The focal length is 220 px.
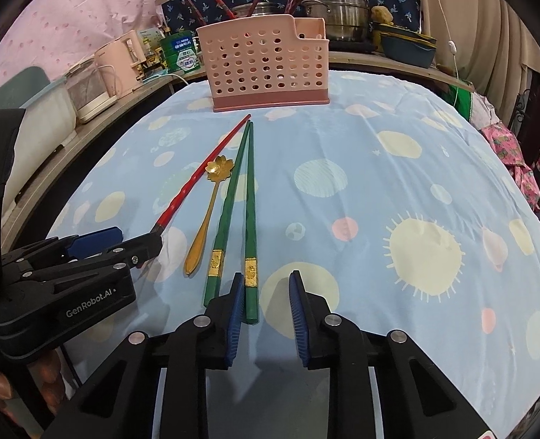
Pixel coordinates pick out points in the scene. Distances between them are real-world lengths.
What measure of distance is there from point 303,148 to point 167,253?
0.521 ft

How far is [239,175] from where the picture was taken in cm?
19.6

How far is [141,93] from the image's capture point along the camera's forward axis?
0.453 m

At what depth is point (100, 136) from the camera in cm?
40.9

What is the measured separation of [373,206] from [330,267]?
0.203 ft

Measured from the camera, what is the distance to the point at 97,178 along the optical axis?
0.254 meters

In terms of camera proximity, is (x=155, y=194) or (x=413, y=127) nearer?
(x=155, y=194)

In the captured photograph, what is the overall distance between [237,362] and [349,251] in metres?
0.096

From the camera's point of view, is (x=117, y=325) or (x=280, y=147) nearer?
(x=117, y=325)

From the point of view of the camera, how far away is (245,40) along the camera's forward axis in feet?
0.728

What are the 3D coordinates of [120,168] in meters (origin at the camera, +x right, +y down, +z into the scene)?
(-0.211, -0.074, 0.252)

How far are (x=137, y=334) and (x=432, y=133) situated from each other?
13.50 inches

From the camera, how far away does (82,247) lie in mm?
126

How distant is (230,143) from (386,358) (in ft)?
0.791

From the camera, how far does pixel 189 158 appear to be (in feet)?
0.753

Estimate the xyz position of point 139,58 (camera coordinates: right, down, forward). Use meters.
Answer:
(-0.458, -0.577, 0.511)

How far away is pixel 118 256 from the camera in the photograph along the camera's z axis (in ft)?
0.318

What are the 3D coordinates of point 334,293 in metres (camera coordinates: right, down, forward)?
(0.037, 0.042, 0.118)

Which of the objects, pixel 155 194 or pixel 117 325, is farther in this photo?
pixel 155 194

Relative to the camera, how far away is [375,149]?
197mm

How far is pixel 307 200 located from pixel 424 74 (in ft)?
2.339

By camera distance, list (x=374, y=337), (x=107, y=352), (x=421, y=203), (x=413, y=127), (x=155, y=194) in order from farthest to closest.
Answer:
(x=413, y=127) → (x=155, y=194) → (x=421, y=203) → (x=107, y=352) → (x=374, y=337)

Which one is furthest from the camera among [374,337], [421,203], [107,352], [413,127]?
[413,127]
